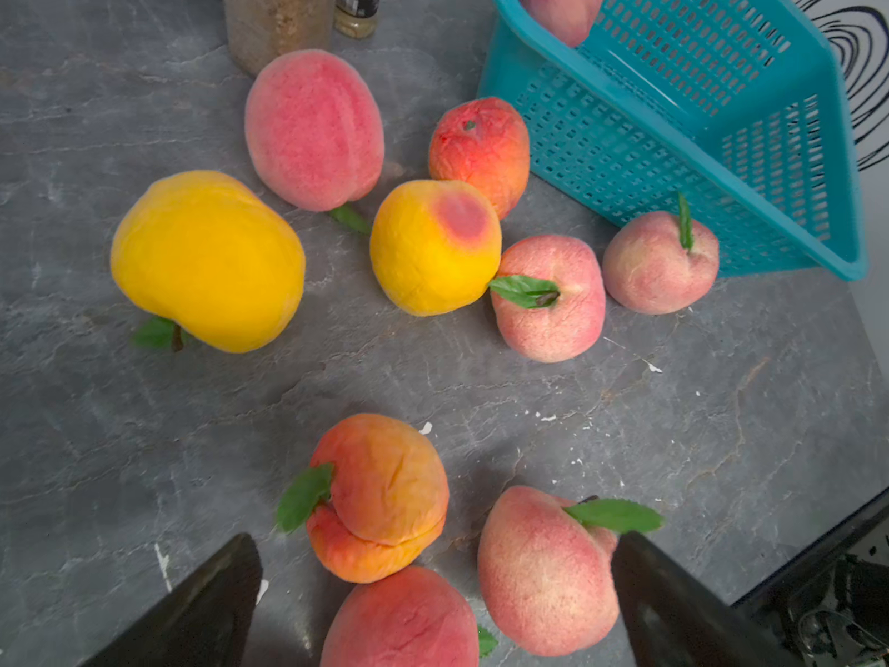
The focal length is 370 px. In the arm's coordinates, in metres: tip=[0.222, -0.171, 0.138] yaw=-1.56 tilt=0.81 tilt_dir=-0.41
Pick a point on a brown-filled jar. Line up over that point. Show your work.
Brown-filled jar: pixel (273, 29)
Going straight down, the gripper lands at: (369, 506)
Error right in the picture: about -0.059 m
Error up in the picture: about 0.234 m
Picture right, in the arm's axes = (cos(yaw), sin(yaw)) = (cos(-1.56), sin(-1.56)) = (0.011, -1.000)
Picture up, in the arm's axes = (-sin(yaw), cos(yaw)) = (1.000, 0.011)
Move = error right * picture right + error up * picture up = -0.059 * (0.011, -1.000) + 0.234 * (1.000, 0.011) = (0.233, 0.062) m
Target = tip + move = (0.222, -0.171) + (0.233, 0.062) = (0.455, -0.109) m
Length of the move = sqrt(0.233^2 + 0.062^2) = 0.241 m
Already lined up (within 0.02 m)? 0.241 >= 0.02, so no
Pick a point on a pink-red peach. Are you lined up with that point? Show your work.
Pink-red peach: pixel (313, 123)
Going straight down, the gripper lands at: (369, 506)
Error right in the picture: about -0.035 m
Error up in the picture: about 0.165 m
Picture right, in the arm's axes = (cos(yaw), sin(yaw)) = (cos(-1.56), sin(-1.56)) = (0.011, -1.000)
Picture up, in the arm's axes = (-sin(yaw), cos(yaw)) = (1.000, 0.011)
Move = error right * picture right + error up * picture up = -0.035 * (0.011, -1.000) + 0.165 * (1.000, 0.011) = (0.165, 0.037) m
Target = tip + move = (0.222, -0.171) + (0.165, 0.037) = (0.387, -0.134) m
Length of the move = sqrt(0.165^2 + 0.037^2) = 0.169 m
Lined up (within 0.02 m)? 0.169 >= 0.02, so no
